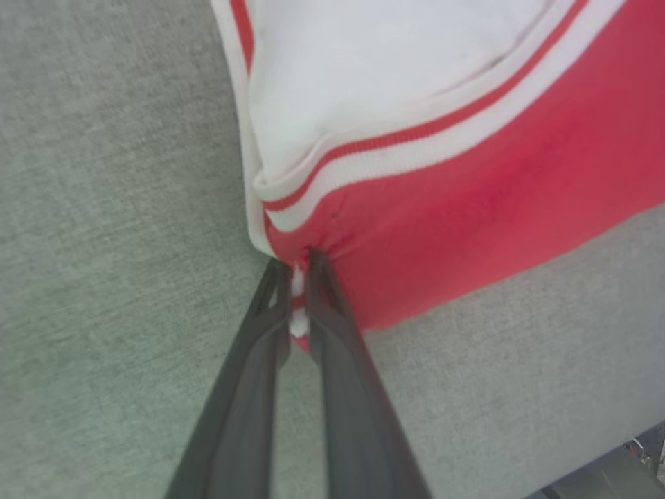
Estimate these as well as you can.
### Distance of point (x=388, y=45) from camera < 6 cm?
No.

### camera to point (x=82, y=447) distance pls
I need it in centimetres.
~9.8 cm.

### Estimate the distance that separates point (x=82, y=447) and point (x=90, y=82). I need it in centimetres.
~10.6 cm.

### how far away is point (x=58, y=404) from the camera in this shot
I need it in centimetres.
~9.3 cm.

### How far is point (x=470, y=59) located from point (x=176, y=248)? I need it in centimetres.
~9.5 cm.

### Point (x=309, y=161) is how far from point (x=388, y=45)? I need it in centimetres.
~3.6 cm.

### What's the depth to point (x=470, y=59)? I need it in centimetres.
~9.0 cm.

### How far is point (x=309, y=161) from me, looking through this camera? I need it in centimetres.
~8.7 cm.

